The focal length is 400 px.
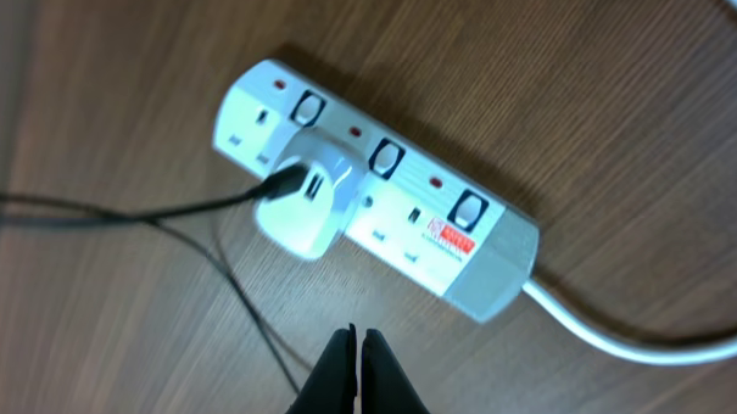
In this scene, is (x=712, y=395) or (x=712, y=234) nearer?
(x=712, y=234)

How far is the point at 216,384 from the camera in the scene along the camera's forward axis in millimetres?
352

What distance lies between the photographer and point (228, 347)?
0.336 m

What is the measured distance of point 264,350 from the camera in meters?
0.323

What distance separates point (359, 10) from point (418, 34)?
3.8 centimetres

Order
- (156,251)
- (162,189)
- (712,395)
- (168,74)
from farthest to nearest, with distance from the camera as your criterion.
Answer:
(156,251), (162,189), (168,74), (712,395)

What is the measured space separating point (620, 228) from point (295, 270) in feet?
0.687

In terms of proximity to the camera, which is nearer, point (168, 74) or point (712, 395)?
point (712, 395)

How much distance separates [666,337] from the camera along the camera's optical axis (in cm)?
22.8

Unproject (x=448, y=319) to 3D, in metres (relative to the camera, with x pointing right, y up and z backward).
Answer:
(0.054, -0.075, -0.266)

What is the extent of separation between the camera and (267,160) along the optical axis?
248 millimetres

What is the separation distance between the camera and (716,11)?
0.602 ft

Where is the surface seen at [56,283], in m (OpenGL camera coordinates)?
(-0.312, -0.076, -0.384)

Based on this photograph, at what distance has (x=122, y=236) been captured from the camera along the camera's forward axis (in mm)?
338

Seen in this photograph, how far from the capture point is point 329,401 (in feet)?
0.201

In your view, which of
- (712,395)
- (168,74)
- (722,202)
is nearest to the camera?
(722,202)

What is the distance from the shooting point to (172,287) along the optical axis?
33.7 centimetres

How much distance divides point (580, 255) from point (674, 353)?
0.241 ft

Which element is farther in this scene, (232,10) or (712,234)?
(232,10)

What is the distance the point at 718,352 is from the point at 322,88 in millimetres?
265

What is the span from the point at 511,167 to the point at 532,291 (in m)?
0.074

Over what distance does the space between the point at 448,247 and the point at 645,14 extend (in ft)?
0.491

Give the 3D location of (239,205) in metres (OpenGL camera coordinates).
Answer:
(-0.096, 0.001, -0.292)
